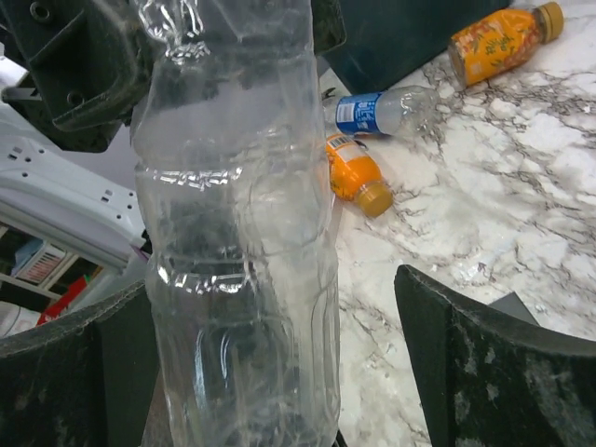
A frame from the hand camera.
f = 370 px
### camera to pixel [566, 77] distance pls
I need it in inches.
15.7

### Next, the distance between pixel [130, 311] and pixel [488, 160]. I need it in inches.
16.0

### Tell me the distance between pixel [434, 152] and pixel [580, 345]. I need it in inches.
16.6

